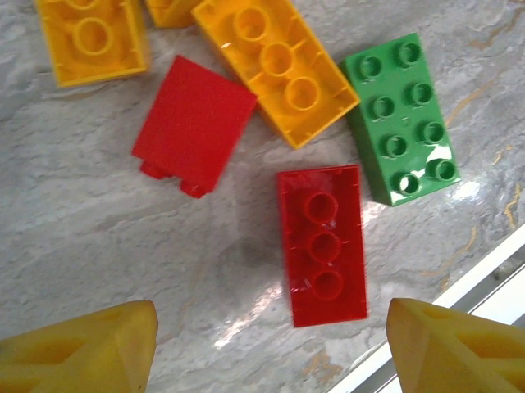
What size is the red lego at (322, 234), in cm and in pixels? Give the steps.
True size ~ 6.4 cm
Opposite edges: (316, 169), (332, 323)
Size in the image = sqrt((332 - 316)**2 + (323 - 169)**2) = 155 px
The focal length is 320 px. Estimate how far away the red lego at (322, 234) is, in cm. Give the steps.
Distance from the camera = focal length * true size / size in the image = 320 * 6.4 / 155 = 13.2 cm
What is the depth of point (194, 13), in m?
0.115
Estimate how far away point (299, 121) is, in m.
0.128
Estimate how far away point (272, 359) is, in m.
0.155
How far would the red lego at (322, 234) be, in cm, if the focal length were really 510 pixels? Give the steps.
Distance from the camera = focal length * true size / size in the image = 510 * 6.4 / 155 = 21.1 cm
